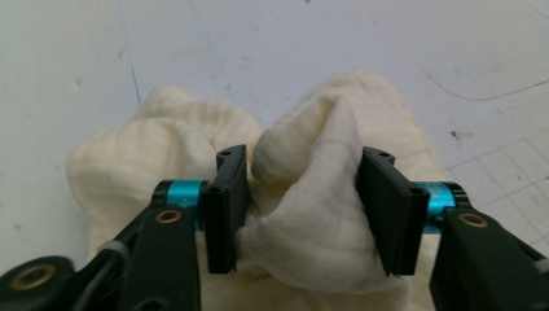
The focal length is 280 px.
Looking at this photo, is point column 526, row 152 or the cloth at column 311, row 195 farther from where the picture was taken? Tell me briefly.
Probably point column 526, row 152.
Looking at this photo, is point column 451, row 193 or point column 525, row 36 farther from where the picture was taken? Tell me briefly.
Probably point column 525, row 36.
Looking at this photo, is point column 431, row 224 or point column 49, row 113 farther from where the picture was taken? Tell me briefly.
Probably point column 49, row 113.
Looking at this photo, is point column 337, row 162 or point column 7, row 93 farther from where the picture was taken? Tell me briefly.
Probably point column 7, row 93.
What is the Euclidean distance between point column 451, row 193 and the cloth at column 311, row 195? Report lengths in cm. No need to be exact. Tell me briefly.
About 4 cm apart.
